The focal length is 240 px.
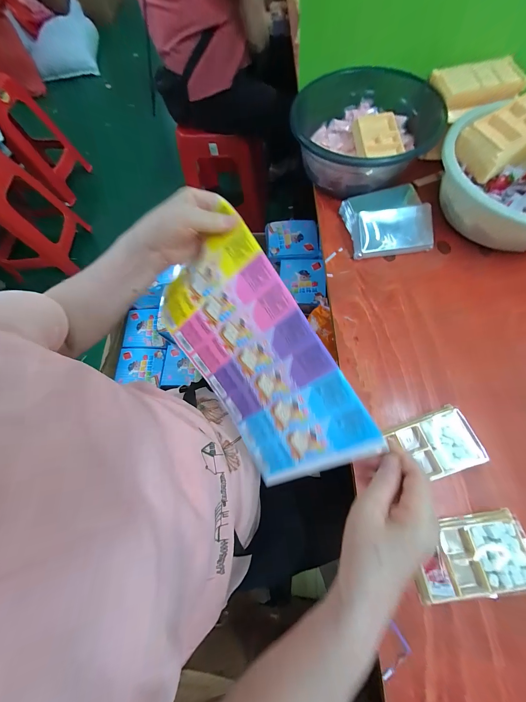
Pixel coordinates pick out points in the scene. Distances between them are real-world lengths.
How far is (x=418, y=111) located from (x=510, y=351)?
474 millimetres

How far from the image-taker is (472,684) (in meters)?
0.267

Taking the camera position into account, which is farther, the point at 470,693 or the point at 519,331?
the point at 519,331

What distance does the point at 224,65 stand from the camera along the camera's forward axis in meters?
0.741

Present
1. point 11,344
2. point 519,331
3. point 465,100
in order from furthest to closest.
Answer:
point 465,100 > point 519,331 > point 11,344

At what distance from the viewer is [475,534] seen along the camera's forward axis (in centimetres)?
30.2

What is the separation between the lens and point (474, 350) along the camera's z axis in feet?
1.216

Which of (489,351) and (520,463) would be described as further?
(489,351)

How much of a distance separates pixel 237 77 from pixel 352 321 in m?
0.918

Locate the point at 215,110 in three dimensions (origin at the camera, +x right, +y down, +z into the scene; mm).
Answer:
(-172, -864, 878)

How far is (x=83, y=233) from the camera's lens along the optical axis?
1.437 m

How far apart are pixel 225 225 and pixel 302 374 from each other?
0.201 metres

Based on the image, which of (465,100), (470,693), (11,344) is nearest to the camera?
(11,344)

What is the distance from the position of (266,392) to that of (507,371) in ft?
1.167

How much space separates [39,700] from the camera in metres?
0.124

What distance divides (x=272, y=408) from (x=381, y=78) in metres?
0.653

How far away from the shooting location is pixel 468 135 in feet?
1.320

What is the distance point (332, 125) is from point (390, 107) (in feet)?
0.371

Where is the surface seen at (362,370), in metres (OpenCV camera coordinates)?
(0.156, 0.031, 0.385)

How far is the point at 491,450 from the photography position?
1.096 feet

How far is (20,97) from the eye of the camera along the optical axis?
1274mm

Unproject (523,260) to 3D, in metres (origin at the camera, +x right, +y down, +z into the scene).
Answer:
(0.451, -0.157, 0.423)

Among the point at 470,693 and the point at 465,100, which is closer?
the point at 470,693
